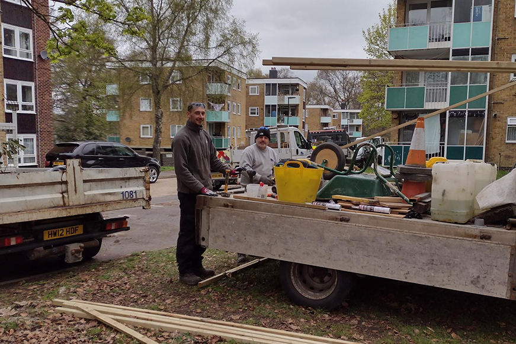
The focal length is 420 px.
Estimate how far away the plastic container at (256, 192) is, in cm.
442.0
